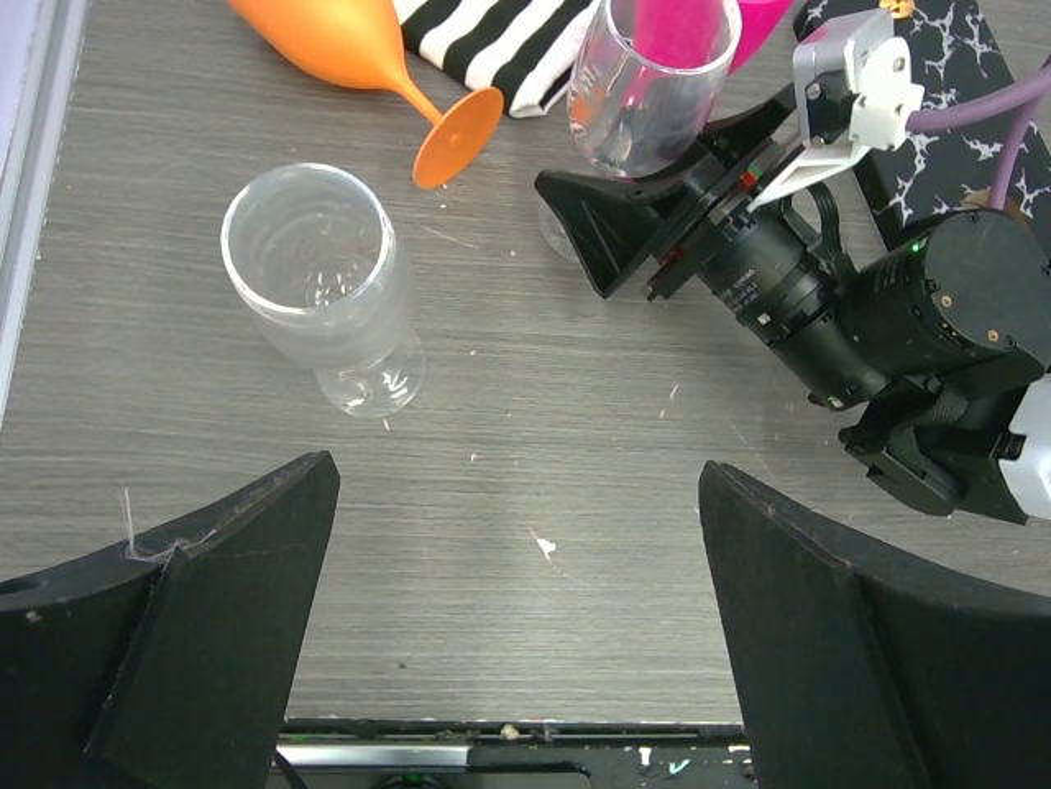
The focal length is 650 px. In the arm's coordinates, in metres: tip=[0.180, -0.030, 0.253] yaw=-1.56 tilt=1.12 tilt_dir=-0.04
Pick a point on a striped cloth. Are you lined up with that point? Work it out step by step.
Striped cloth: pixel (513, 45)
Going straight down, the gripper lands at: (480, 518)
Offset right in the picture ≈ 0.014 m
Offset up in the picture ≈ 0.318 m
Picture right, in the arm's axes = (cos(yaw), sin(yaw)) = (cos(-1.56), sin(-1.56)) = (0.011, -1.000)
Picture up, in the arm's axes = (-sin(yaw), cos(yaw)) = (1.000, 0.011)
Move = offset right × picture right + offset up × picture up = 0.014 × (0.011, -1.000) + 0.318 × (1.000, 0.011) = (0.318, -0.011) m
Goal = tip + move = (0.180, -0.030) + (0.318, -0.011) = (0.498, -0.041) m
Length of the move = √(0.318² + (-0.011)²) = 0.318 m
Lined up (within 0.02 m)? 0.318 ≥ 0.02, so no
